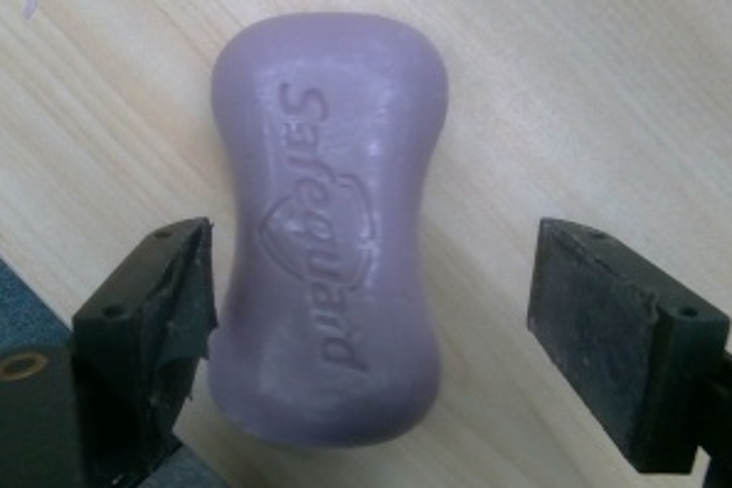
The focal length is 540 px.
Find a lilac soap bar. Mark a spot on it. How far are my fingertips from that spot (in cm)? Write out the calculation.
Where the fingertips would meet: at (366, 247), depth ≈ 11.2 cm
Lilac soap bar: at (331, 85), depth ≈ 10.6 cm
Ahead = object depth - fingertip depth = 10.6 - 11.2 = -0.6 cm
Right of the fingertips ≈ -0.7 cm
Down from the fingertips ≈ -3.3 cm
Distance = sqrt(ahead^2 + right^2 + down^2) = sqrt((-0.6)^2 + (-0.7)^2 + (-3.3)^2) = 3.4 cm
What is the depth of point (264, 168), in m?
0.106
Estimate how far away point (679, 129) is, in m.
0.135
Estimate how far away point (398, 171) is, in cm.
10.6
